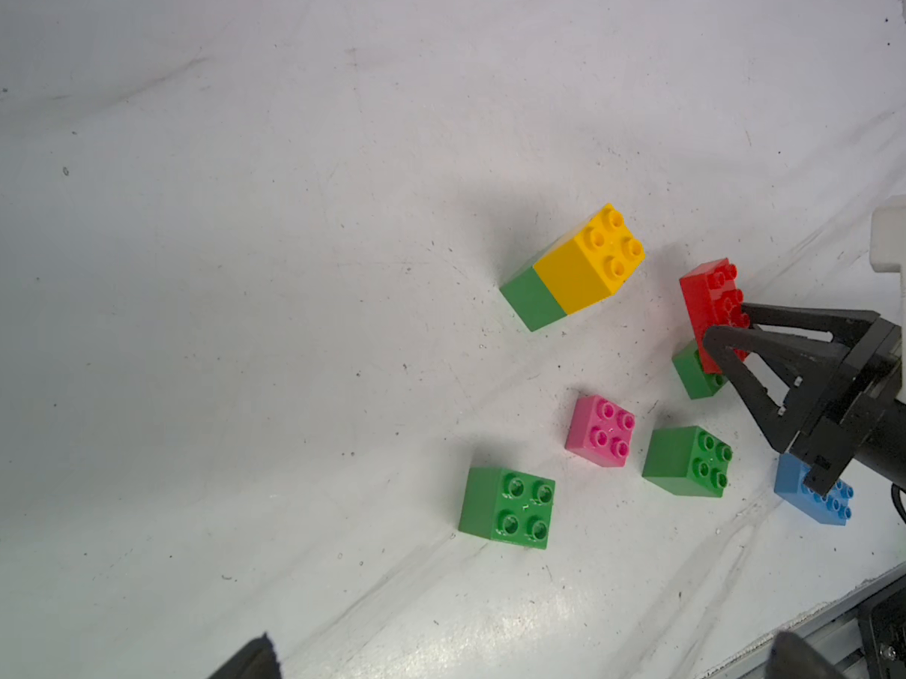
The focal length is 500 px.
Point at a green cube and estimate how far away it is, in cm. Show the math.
Pixel: (697, 373)
Opposite edges: (678, 352), (712, 395)
Apparent size = sqrt((712 - 678)**2 + (395 - 352)**2) = 55 px
Physical size ~ 3.7 cm
Distance from the camera = focal length * physical size / apparent size = 500 * 3.7 / 55 = 33.6 cm
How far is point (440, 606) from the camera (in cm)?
25.3
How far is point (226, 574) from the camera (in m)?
0.21
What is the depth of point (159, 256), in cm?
21.7
